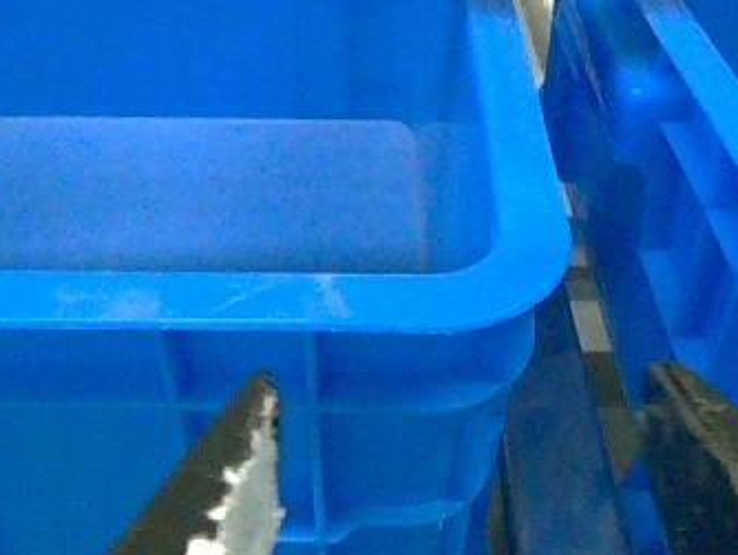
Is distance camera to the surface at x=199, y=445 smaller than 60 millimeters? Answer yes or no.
no
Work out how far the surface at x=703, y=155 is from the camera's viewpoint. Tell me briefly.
Maybe 239 millimeters.
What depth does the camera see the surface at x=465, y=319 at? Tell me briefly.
161 millimeters, roughly.
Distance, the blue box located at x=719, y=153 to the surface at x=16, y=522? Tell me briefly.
approx 195 millimeters
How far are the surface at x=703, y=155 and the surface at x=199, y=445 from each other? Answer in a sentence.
It comes to 191 millimeters.
